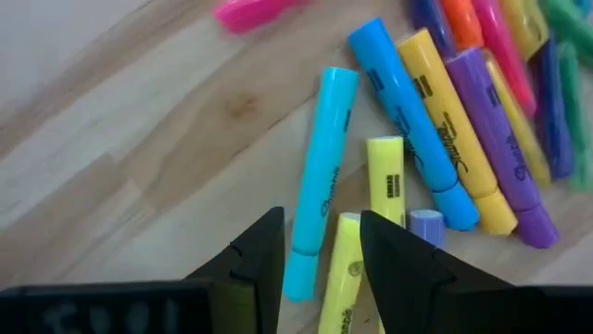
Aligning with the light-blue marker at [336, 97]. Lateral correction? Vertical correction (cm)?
right 0.8 cm and up 3.9 cm

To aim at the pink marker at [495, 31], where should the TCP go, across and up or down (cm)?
right 9.1 cm and up 7.0 cm

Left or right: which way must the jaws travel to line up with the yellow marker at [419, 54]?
right

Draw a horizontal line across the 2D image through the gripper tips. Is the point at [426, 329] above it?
no

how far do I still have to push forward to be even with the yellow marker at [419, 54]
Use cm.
5.9 cm

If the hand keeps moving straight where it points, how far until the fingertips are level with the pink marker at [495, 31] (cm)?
7.2 cm

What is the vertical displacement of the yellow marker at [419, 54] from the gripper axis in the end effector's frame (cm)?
up 5.8 cm

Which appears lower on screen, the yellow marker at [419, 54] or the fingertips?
the fingertips

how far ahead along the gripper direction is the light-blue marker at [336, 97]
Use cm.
4.9 cm

